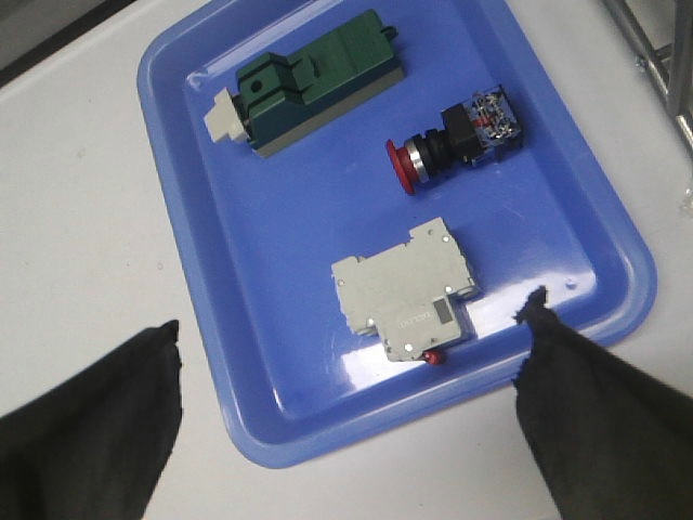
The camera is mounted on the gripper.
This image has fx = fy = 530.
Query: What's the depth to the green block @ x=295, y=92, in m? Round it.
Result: 0.35 meters
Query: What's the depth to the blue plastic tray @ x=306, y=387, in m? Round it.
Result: 0.34 meters
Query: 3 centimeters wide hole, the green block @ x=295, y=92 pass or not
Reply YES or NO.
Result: NO
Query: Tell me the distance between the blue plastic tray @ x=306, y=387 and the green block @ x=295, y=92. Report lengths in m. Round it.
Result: 0.19 meters
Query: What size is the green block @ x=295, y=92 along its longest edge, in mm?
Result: 119 millimeters
